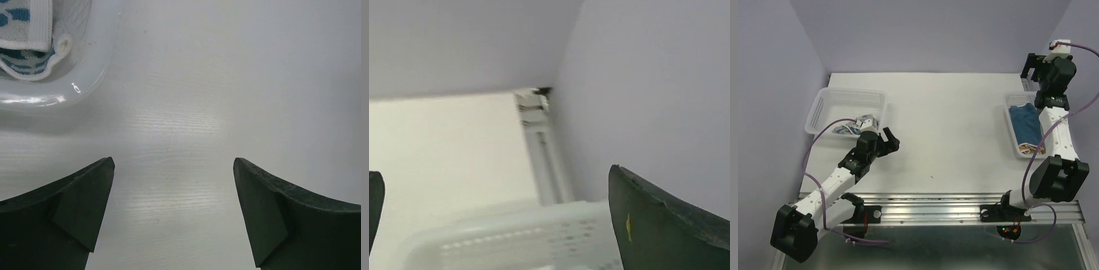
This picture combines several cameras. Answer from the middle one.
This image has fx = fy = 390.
Q1. Depth-wise, the spot at pixel (660, 94) or the spot at pixel (595, 72): which comes first?
A1. The spot at pixel (660, 94)

Q2. How far is the spot at pixel (627, 122) from where the picture was taken? (in centimetres)
A2. 45.5 centimeters

Q3. Compare the depth of the spot at pixel (414, 67) and the spot at pixel (723, 229); which is closer to the camera?
A3. The spot at pixel (723, 229)

Q4. Guess how far the spot at pixel (459, 199) is from the lens. (in centimetres)
A4. 49.2 centimeters

Q5. Along the viewing direction, how far away is the spot at pixel (391, 189)? (in centimetres)
A5. 48.2 centimeters

Q6. How much is the distance from the spot at pixel (660, 94) to the spot at pixel (595, 72)? (in centimetres)
A6. 14.1 centimeters

Q7. How long would a straight line from the spot at pixel (627, 122) to the spot at pixel (414, 67) be? (in centimetres)
A7. 27.1 centimeters

Q8. Straight-line distance, the spot at pixel (459, 199) to the spot at pixel (723, 229)? (in centimetres)
A8. 43.4 centimeters

